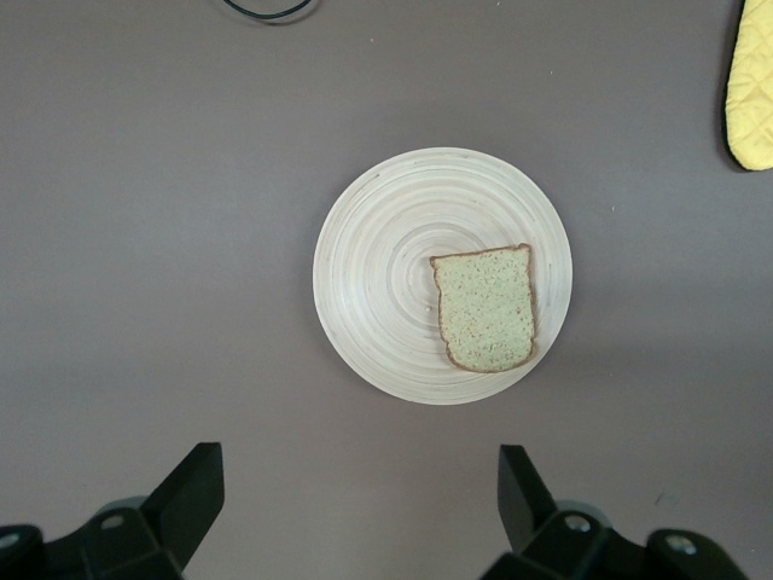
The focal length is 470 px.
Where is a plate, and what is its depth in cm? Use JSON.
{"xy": [443, 199], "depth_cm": 56.1}
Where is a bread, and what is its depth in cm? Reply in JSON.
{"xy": [487, 320], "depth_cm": 55.1}
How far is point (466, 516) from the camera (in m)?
0.611
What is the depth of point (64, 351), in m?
0.610
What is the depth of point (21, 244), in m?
0.599
